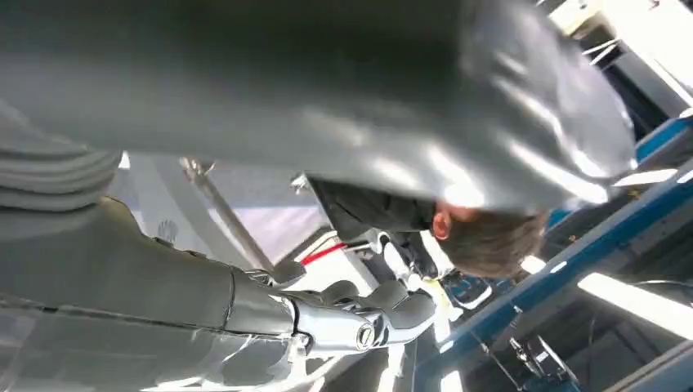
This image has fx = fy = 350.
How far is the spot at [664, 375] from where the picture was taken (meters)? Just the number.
1.82
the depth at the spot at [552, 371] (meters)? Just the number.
1.91
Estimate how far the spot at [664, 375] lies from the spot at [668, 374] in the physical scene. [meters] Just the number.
0.02
